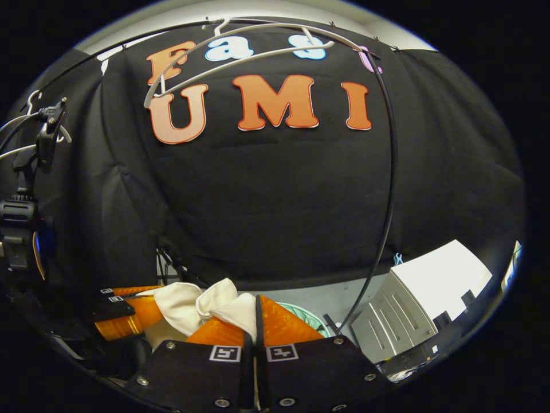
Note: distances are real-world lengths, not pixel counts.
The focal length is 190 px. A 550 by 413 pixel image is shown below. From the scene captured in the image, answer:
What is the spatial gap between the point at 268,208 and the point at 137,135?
2.668ft

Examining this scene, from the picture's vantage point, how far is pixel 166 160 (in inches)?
29.64

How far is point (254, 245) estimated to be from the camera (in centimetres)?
92.2

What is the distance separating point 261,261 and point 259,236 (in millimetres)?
181

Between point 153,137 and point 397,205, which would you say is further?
point 397,205

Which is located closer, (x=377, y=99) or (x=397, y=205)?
(x=377, y=99)

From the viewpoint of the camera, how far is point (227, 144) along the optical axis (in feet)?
2.52

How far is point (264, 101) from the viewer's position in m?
0.72

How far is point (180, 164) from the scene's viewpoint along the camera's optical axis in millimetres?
771

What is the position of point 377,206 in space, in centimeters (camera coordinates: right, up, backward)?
(56.0, 0.5, -88.6)

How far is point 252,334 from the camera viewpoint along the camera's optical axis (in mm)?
85

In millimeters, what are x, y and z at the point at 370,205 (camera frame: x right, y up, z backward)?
(512, 11, -883)

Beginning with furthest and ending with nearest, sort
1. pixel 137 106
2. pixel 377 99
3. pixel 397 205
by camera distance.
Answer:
pixel 397 205
pixel 377 99
pixel 137 106

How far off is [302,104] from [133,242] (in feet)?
3.84

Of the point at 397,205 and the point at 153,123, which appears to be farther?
the point at 397,205

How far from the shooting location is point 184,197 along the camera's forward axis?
830mm

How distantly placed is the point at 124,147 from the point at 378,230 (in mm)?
1455

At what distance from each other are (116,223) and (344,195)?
3.805 ft

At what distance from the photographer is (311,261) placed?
0.97m

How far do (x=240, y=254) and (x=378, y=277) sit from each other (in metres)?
0.91

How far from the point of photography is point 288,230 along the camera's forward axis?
899mm

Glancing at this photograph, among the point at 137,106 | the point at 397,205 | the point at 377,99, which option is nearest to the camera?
the point at 137,106

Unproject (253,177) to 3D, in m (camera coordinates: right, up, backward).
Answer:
(-0.095, 0.149, -0.819)
